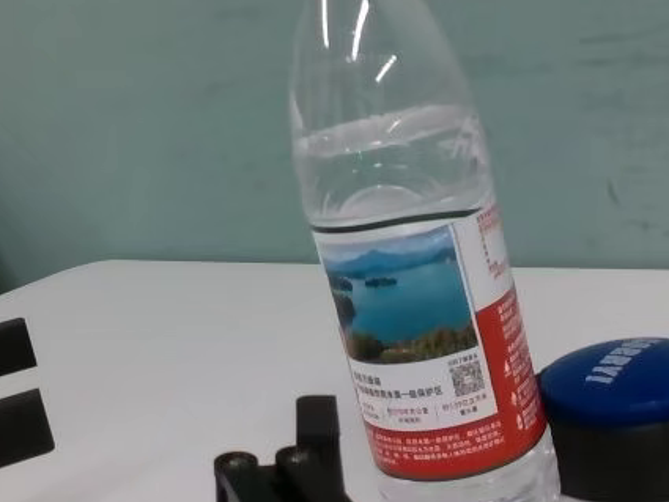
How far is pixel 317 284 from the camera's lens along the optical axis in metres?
0.735

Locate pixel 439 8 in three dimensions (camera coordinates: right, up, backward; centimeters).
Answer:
(6.7, 15.6, -62.4)

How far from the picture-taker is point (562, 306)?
56.1 cm

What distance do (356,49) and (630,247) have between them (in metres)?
0.349

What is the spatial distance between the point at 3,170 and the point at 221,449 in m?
0.757

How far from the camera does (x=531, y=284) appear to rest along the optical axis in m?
0.611

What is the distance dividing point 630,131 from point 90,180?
0.614 meters

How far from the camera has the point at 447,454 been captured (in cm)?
31.3

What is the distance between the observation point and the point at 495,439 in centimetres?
31.3

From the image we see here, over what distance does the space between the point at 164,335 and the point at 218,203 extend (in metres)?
0.195

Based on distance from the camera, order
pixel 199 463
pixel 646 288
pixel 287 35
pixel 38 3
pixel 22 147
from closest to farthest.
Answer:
1. pixel 199 463
2. pixel 646 288
3. pixel 287 35
4. pixel 38 3
5. pixel 22 147

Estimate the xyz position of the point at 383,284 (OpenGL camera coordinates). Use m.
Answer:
(0.015, -0.010, -0.300)

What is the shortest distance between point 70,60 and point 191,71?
0.189m

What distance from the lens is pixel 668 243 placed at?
57.7cm

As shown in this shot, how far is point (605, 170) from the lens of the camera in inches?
23.11

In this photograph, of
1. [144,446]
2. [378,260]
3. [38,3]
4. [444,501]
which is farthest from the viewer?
[38,3]

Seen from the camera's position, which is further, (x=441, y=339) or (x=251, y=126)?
(x=251, y=126)

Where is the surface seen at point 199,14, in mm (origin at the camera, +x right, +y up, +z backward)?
(-111, 194, -788)

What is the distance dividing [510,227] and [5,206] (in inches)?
29.15

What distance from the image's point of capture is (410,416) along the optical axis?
12.28 inches

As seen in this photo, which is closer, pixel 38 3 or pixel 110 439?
pixel 110 439

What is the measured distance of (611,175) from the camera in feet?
1.920

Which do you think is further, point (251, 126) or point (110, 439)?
point (251, 126)
